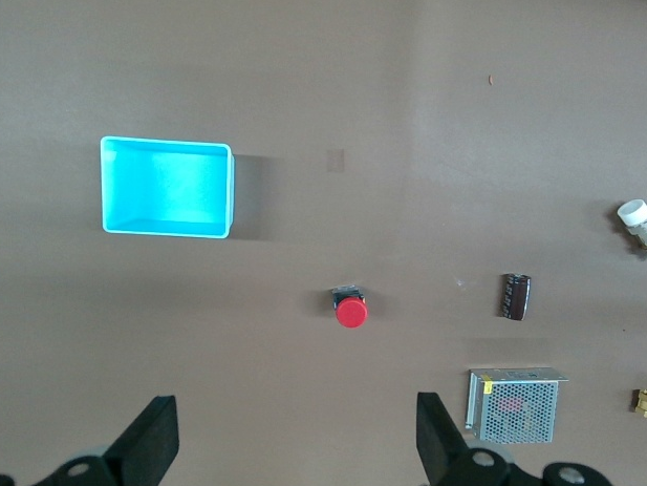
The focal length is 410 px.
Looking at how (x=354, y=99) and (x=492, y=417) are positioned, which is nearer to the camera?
(x=354, y=99)

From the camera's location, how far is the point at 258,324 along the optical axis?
57.2 centimetres

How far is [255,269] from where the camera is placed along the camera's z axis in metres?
0.559

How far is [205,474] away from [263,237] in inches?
14.75

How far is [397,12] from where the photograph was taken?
0.516 meters

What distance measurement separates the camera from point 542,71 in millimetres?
538

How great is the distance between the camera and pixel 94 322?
0.558 meters

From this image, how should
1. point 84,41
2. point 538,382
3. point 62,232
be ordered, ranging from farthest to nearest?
1. point 538,382
2. point 62,232
3. point 84,41

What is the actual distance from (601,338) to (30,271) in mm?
823

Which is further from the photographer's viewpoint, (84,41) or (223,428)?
(223,428)

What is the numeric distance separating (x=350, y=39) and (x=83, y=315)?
51.3 centimetres

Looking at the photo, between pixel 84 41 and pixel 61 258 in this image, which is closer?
pixel 84 41

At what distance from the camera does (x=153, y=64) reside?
0.510 meters

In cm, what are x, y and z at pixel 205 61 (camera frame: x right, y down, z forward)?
(-14.9, -22.8, 51.3)

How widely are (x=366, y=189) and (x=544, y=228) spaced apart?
10.33 inches

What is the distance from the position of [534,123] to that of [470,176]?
11.1cm

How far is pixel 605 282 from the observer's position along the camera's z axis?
1.942ft

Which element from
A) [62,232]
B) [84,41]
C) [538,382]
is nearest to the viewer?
[84,41]

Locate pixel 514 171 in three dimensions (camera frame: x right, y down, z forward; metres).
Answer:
(0.263, -0.098, 0.558)

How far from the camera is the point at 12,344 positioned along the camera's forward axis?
0.556 metres

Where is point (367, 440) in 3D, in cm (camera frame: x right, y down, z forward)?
(6.7, 30.1, 61.1)

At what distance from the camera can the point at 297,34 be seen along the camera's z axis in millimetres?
513

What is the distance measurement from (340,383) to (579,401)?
1.236ft
